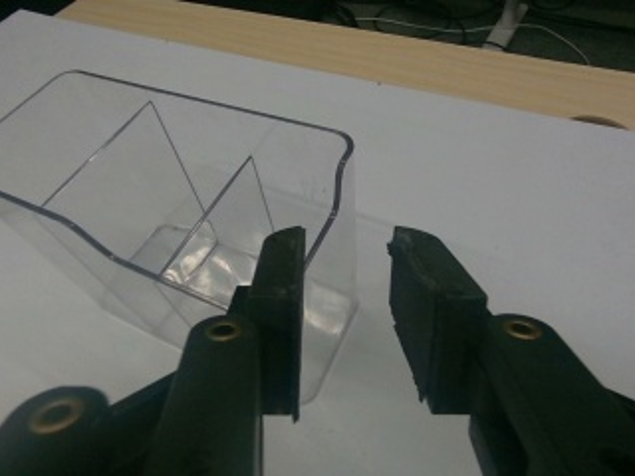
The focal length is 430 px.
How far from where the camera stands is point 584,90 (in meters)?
0.317

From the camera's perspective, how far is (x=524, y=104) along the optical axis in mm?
314

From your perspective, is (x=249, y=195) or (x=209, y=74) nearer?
(x=249, y=195)

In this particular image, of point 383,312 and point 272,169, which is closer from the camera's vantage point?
point 272,169

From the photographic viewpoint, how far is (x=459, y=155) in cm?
26.1

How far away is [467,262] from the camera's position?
0.217 metres

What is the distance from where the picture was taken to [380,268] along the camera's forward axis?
22.0cm

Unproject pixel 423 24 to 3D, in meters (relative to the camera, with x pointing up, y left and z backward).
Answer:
(0.736, -0.366, -1.485)

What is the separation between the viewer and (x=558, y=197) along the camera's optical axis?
0.771ft

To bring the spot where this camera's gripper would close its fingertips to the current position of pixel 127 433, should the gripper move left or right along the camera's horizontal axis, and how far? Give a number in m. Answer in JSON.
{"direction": "left", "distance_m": 0.036}

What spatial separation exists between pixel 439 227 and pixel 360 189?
0.167ft

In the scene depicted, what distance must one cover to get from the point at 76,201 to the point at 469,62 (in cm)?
31.3

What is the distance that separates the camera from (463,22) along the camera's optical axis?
4.807 ft

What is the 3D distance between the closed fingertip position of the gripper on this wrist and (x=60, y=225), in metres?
0.083

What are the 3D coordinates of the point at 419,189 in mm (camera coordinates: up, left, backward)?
(28, -58, -248)

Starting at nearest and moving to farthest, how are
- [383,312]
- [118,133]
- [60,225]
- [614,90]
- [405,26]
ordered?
[60,225] < [118,133] < [383,312] < [614,90] < [405,26]

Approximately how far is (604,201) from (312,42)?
0.271 m

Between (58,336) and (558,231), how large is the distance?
0.853 feet

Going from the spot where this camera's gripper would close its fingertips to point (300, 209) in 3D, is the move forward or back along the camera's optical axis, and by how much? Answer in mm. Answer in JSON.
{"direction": "forward", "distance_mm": 57}

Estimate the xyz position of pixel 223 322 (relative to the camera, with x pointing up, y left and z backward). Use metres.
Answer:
(-0.015, 0.017, -0.076)

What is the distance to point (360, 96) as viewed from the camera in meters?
0.304

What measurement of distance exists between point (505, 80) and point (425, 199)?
15.6 centimetres

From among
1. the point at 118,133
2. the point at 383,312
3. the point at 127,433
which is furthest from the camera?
the point at 383,312

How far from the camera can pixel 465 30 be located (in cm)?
142.6

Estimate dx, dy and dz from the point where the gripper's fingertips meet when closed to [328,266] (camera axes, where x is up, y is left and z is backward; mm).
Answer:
(-3, 4, -27)

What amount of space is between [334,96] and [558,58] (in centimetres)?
131.2

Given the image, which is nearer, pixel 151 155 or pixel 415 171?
pixel 151 155
